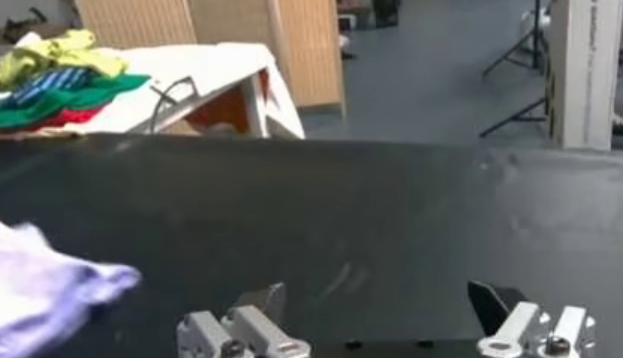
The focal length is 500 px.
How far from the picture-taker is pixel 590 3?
105.2 cm

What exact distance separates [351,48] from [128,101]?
3.670m

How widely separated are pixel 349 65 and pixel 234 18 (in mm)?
1770

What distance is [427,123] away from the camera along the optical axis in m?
2.716

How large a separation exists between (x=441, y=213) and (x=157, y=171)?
395mm

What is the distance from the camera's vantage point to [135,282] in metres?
0.470

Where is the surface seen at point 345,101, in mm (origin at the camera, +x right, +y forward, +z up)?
(228, 3253, 513)

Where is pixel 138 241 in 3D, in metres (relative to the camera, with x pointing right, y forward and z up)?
(-0.180, 0.534, -0.066)

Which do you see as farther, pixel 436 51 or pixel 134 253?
pixel 436 51

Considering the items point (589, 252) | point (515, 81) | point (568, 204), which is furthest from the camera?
point (515, 81)

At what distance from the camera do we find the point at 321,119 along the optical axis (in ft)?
9.967

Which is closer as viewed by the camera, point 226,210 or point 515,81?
point 226,210

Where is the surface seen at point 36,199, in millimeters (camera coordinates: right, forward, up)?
(-356, 672, -27)

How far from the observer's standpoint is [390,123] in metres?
2.800

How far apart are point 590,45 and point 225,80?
854 mm

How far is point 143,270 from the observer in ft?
1.601

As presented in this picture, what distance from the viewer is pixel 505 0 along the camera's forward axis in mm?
5238

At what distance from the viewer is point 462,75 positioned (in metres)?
3.342

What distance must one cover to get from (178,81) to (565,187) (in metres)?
0.821

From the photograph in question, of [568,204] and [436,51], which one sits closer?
[568,204]

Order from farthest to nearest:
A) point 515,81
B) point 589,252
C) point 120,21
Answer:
point 515,81 > point 120,21 > point 589,252

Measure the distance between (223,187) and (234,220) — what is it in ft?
0.261

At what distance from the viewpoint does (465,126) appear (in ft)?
8.568
